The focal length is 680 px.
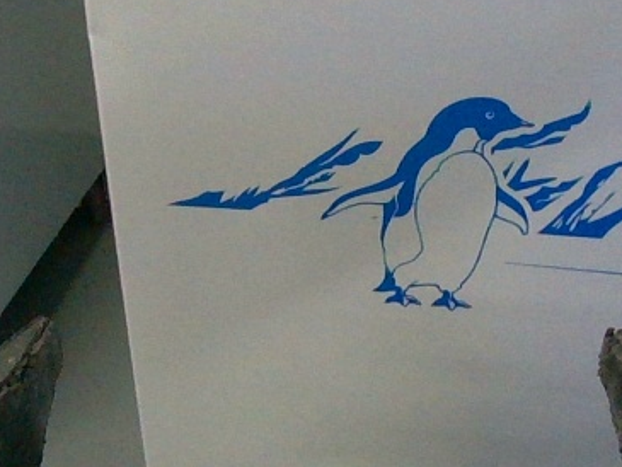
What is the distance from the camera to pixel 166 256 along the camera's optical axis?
1.224 feet

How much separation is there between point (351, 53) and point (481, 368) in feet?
0.64

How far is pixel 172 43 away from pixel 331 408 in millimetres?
238

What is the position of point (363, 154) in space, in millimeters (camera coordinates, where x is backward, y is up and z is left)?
(-327, 38, -25)

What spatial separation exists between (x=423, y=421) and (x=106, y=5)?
293 millimetres

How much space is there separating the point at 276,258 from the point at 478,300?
0.354ft

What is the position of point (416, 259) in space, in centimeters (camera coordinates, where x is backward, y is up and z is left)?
(-35.6, -1.3, -5.4)

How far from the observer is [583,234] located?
1.106 feet

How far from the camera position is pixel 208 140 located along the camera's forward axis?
13.05 inches

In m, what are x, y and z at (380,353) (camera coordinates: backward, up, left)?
(-0.392, -0.068, -0.039)

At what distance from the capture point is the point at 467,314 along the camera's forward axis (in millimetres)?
370

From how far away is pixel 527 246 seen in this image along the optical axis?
0.34 meters

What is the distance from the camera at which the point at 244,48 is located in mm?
303

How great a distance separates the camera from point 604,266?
345 mm

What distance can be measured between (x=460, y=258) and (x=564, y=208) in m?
0.06

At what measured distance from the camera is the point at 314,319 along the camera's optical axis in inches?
15.14

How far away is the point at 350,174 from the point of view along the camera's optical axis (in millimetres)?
334

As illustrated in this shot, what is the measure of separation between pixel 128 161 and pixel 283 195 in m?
0.08

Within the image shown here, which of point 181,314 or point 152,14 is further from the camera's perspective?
point 181,314
